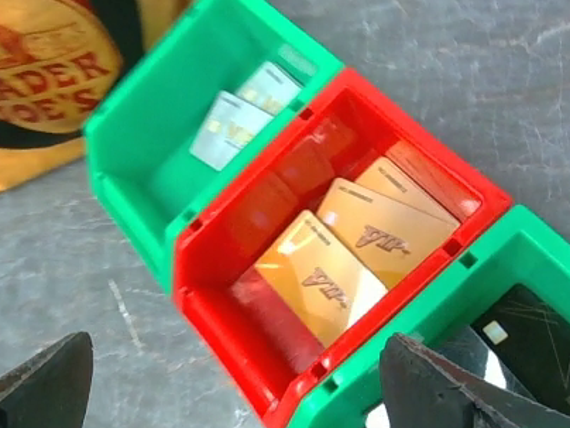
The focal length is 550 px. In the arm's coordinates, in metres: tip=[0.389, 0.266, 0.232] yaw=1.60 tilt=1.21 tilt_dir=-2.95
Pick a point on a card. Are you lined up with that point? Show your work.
Card: at (320, 280)
Spot straight below the gripper: (352, 392)
Error right in the image ~ -0.029 m
Error up in the image ~ 0.080 m
Image right, in the arm's axes = (cos(yaw), sin(yaw)) = (cos(1.60), sin(1.60)) = (-0.029, 1.000)
Image up, in the arm's axes = (-sin(yaw), cos(yaw)) = (-1.000, -0.029)
Move = error right * image right + error up * image up = -0.029 * (-0.029, 1.000) + 0.080 * (-1.000, -0.029) = (-0.079, -0.031) m
Target = tip + move = (0.389, 0.266) + (-0.079, -0.031) = (0.310, 0.235) m
Length of the move = sqrt((-0.079)**2 + (-0.031)**2) = 0.085 m
Lined up (within 0.02 m)? 0.085 >= 0.02, so no
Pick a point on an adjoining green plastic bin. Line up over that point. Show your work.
Adjoining green plastic bin: at (148, 181)
Spot straight below the gripper: (352, 392)
Error right in the image ~ -0.164 m
Error up in the image ~ 0.181 m
Image right, in the arm's axes = (cos(yaw), sin(yaw)) = (cos(1.60), sin(1.60)) = (-0.029, 1.000)
Image up, in the arm's axes = (-sin(yaw), cos(yaw)) = (-1.000, -0.029)
Move = error right * image right + error up * image up = -0.164 * (-0.029, 1.000) + 0.181 * (-1.000, -0.029) = (-0.176, -0.169) m
Target = tip + move = (0.389, 0.266) + (-0.176, -0.169) = (0.213, 0.097) m
Length of the move = sqrt((-0.176)**2 + (-0.169)**2) = 0.244 m
Lined up before moving (within 0.02 m)? 0.244 >= 0.02, so no
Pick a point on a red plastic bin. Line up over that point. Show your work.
Red plastic bin: at (349, 125)
Spot straight below the gripper: (352, 392)
Error right in the image ~ 0.007 m
Error up in the image ~ 0.160 m
Image right, in the arm's axes = (cos(yaw), sin(yaw)) = (cos(1.60), sin(1.60)) = (-0.029, 1.000)
Image up, in the arm's axes = (-sin(yaw), cos(yaw)) = (-1.000, -0.029)
Move = error right * image right + error up * image up = 0.007 * (-0.029, 1.000) + 0.160 * (-1.000, -0.029) = (-0.160, 0.002) m
Target = tip + move = (0.389, 0.266) + (-0.160, 0.002) = (0.229, 0.268) m
Length of the move = sqrt((-0.160)**2 + 0.002**2) = 0.160 m
Lined up before moving (within 0.02 m)? 0.160 >= 0.02, so no
